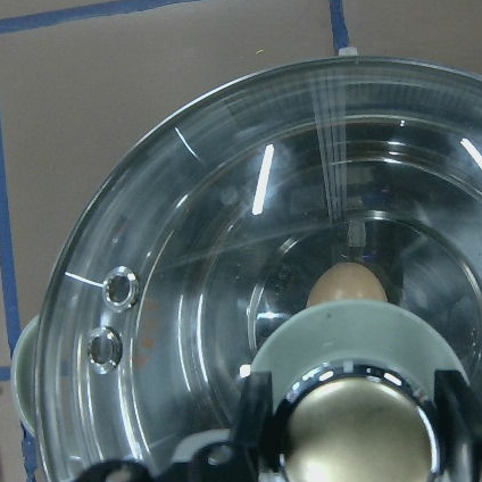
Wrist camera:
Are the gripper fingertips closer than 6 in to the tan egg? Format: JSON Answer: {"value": true}
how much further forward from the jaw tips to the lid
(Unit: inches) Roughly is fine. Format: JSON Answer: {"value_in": 3}
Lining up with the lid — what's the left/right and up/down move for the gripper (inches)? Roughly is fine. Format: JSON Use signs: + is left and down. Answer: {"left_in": 2, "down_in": -3}
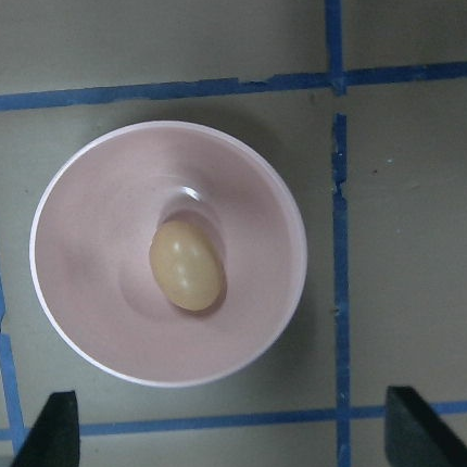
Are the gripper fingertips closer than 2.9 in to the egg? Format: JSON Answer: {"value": false}
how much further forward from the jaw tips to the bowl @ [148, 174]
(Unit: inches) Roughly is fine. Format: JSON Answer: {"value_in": 7}
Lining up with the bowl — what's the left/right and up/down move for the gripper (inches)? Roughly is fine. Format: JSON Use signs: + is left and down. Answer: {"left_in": 2, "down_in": -3}
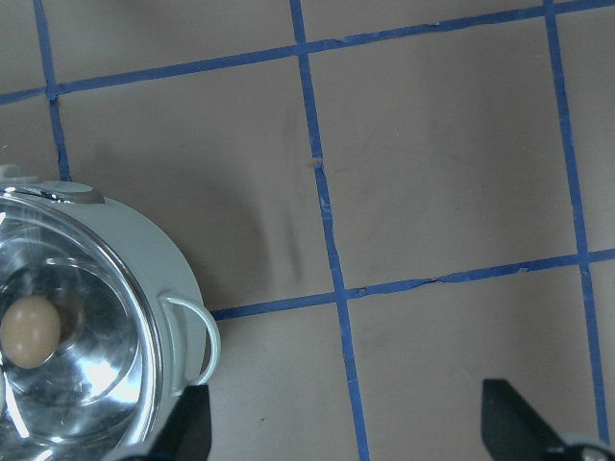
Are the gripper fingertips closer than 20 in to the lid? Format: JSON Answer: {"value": true}
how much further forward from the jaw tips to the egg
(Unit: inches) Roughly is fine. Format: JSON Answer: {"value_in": 8}
